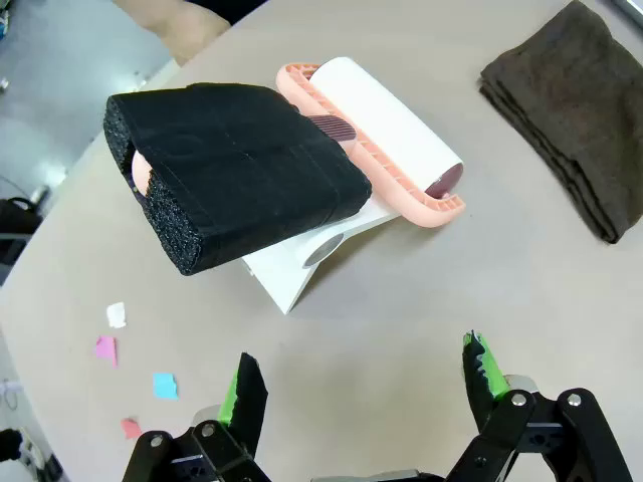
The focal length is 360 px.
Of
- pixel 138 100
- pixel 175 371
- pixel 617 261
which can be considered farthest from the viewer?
pixel 175 371

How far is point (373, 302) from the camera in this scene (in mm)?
239

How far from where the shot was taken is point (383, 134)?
0.185 meters

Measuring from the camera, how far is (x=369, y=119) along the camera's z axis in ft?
0.616

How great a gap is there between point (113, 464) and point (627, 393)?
17.61 inches

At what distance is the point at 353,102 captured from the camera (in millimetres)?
191

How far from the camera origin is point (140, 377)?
0.871 feet

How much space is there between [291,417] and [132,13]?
0.445 metres

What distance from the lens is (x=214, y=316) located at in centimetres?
25.8

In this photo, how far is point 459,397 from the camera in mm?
221

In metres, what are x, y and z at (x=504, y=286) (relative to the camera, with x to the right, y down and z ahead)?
(0.118, 0.018, 0.224)

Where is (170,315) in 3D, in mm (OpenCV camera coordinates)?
(-126, 44, 266)

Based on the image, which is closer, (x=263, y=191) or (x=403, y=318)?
(x=263, y=191)

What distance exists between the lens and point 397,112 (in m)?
0.190

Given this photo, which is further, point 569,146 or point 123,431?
point 123,431

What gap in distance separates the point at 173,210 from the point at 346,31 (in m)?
0.258

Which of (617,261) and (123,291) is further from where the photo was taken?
(123,291)

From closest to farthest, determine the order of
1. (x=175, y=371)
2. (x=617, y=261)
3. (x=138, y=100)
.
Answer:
(x=138, y=100)
(x=617, y=261)
(x=175, y=371)

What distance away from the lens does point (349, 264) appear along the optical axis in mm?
245

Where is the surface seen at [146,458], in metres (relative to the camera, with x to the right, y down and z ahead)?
(-0.050, 0.054, 0.080)

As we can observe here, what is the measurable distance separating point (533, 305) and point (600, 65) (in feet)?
0.712

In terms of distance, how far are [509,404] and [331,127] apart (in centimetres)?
14.0

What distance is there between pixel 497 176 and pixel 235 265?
0.200 m
